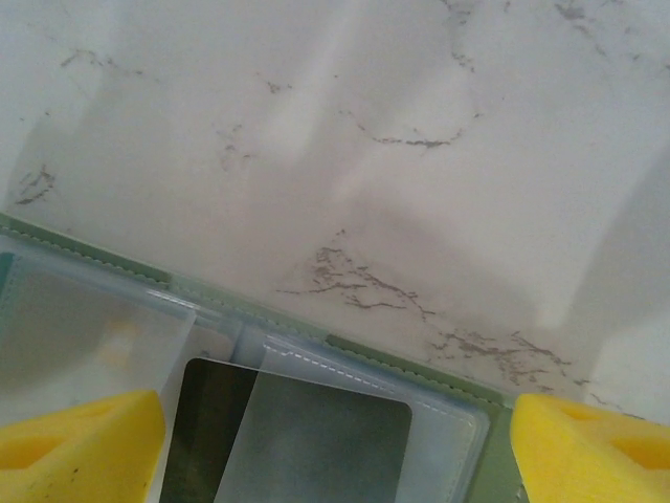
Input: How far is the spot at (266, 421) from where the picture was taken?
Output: about 10.5 centimeters
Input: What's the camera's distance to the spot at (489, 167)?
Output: about 10.1 centimeters
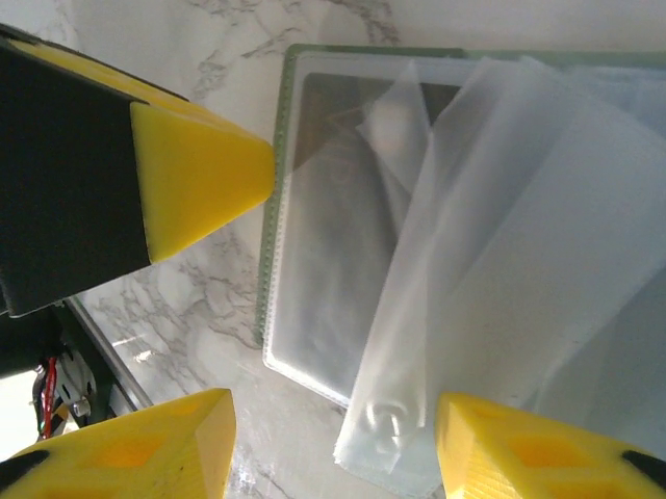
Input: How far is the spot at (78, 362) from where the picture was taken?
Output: about 28.1 centimeters
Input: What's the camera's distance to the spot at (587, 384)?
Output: about 8.7 centimeters
